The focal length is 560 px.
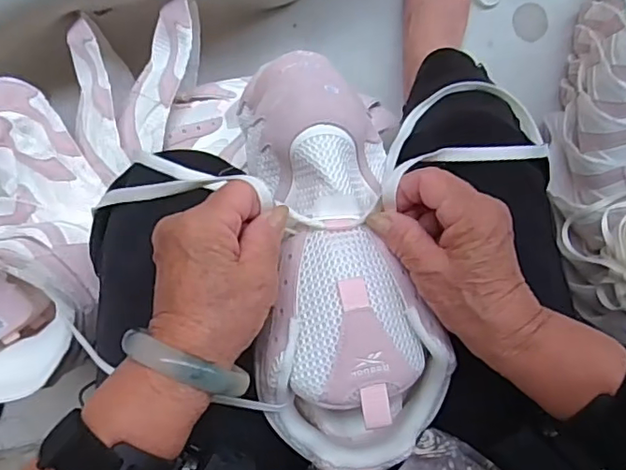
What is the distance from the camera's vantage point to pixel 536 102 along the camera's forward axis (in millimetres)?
733

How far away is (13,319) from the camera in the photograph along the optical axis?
55.2 cm

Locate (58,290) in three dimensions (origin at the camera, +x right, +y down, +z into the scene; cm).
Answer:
(-22.6, 5.1, 50.6)

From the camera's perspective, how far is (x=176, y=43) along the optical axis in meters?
0.629

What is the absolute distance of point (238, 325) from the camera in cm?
27.5

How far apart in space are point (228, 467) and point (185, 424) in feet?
0.135

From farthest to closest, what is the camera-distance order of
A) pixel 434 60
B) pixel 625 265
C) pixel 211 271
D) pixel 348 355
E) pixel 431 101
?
1. pixel 434 60
2. pixel 625 265
3. pixel 431 101
4. pixel 348 355
5. pixel 211 271

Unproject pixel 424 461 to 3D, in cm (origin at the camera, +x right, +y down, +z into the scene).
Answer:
(6.7, 13.5, 32.2)

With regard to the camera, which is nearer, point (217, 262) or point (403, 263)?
point (217, 262)

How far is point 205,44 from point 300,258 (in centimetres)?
52.9

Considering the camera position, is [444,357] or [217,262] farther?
[444,357]

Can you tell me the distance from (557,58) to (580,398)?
0.590 m

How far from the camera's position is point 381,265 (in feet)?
1.082

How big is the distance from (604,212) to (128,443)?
0.551 meters

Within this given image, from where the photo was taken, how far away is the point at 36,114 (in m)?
0.654

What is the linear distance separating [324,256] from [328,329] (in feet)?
0.142

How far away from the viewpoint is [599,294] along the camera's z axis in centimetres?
61.4

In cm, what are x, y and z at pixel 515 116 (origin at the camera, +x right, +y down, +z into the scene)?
(17.1, -9.9, 47.0)

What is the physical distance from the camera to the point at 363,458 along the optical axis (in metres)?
0.327

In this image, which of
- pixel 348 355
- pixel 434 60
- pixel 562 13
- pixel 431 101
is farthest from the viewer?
pixel 562 13

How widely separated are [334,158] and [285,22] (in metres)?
0.489

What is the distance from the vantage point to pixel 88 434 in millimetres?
252

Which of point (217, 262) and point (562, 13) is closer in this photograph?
point (217, 262)
